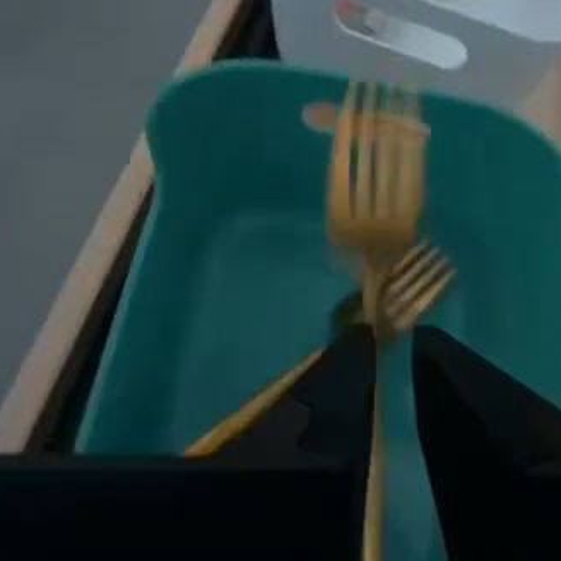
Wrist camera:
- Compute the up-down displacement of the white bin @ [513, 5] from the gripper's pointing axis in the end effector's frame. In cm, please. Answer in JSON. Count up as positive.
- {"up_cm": 8.4}
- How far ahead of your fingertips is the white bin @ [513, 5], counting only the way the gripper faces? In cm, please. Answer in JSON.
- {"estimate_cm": 25.3}
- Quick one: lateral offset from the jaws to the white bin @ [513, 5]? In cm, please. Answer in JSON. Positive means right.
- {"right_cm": 8.2}
